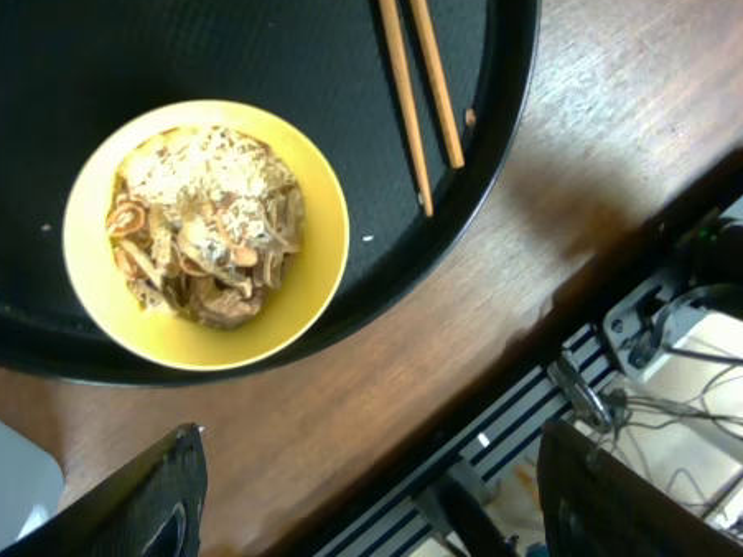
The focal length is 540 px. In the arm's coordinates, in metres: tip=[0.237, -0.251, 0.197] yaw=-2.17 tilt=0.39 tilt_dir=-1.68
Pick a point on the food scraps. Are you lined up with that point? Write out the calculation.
Food scraps: at (205, 211)
Spot straight below the gripper: (246, 232)
Offset right in the image ≈ -0.018 m
Offset up in the image ≈ 0.011 m
Image right, in the arm's axes = (cos(yaw), sin(yaw)) = (cos(-2.17), sin(-2.17)) = (-0.564, -0.826)
Image up, in the arm's axes = (-sin(yaw), cos(yaw)) = (0.826, -0.564)
Move = offset right * image right + offset up * image up = -0.018 * (-0.564, -0.826) + 0.011 * (0.826, -0.564) = (0.019, 0.009) m
New position = tip + move = (0.237, -0.251) + (0.019, 0.009) = (0.256, -0.242) m
Distance to move = sqrt(0.019^2 + 0.009^2) = 0.021 m
Lined up (within 0.02 m)? 0.021 >= 0.02, so no
